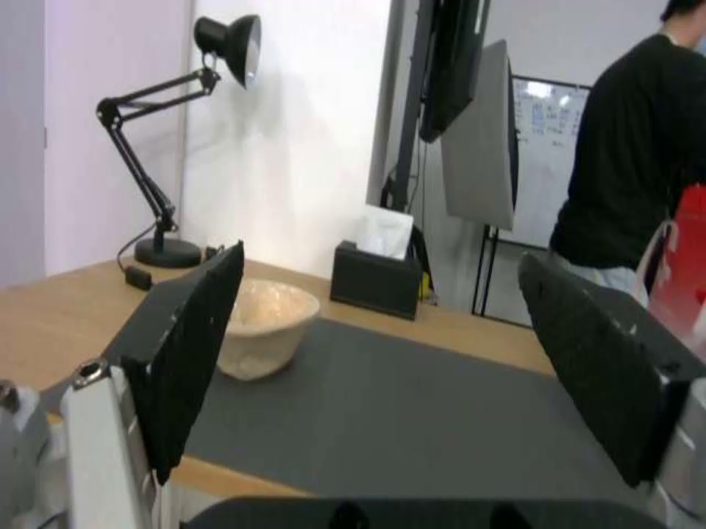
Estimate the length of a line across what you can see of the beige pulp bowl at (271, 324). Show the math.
True size ≈ 15.8 cm
Edges: (254, 379), (284, 283)
Size in pixels = √((284 - 254)² + (379 - 283)²) = 101 px
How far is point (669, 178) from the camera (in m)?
1.158
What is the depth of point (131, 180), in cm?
100.0
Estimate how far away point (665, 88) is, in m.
1.108
